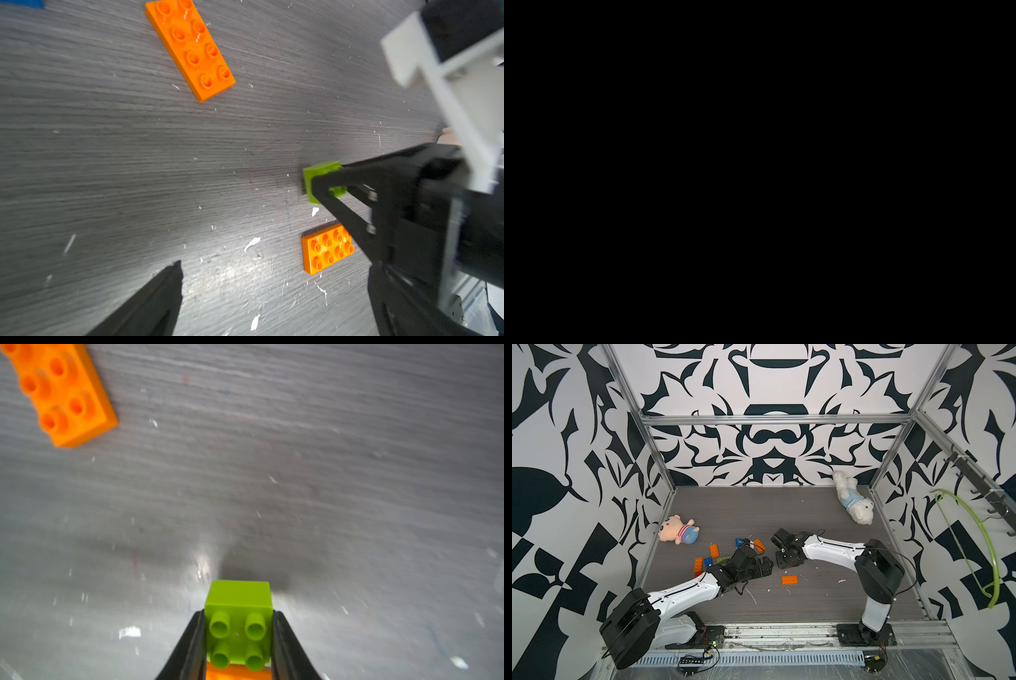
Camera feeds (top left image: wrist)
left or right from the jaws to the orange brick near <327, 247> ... right
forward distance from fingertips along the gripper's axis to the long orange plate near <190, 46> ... 9.7 cm
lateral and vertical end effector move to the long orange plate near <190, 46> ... 5.6 cm to the left, 9.3 cm up
